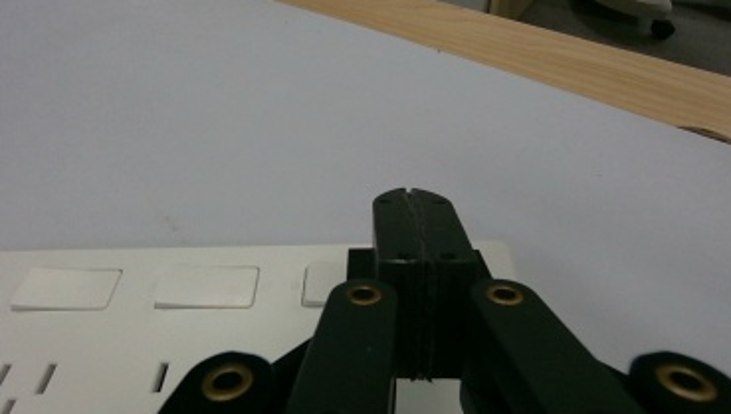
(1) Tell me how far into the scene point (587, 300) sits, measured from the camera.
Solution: Estimated at 14.7 centimeters.
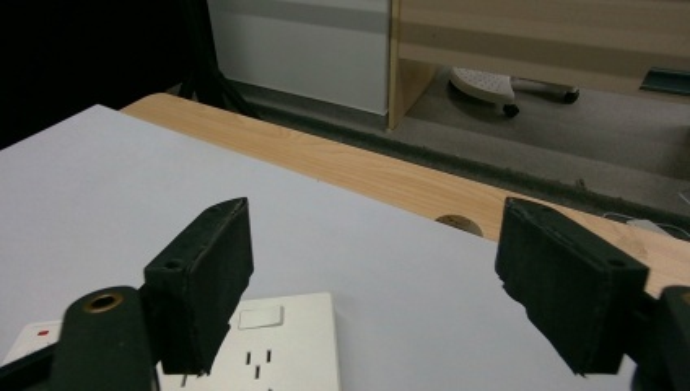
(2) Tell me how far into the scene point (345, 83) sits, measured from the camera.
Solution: Estimated at 153.5 centimeters.
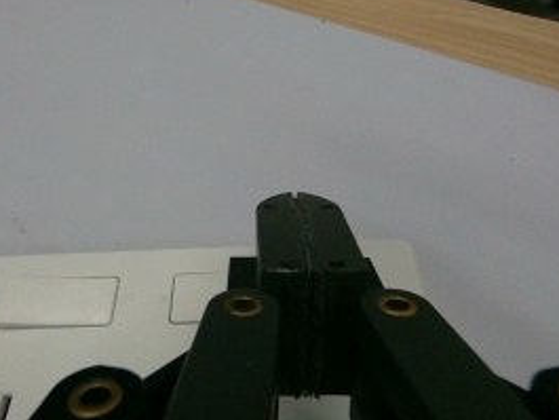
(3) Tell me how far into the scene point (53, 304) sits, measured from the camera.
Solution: Estimated at 11.3 centimeters.
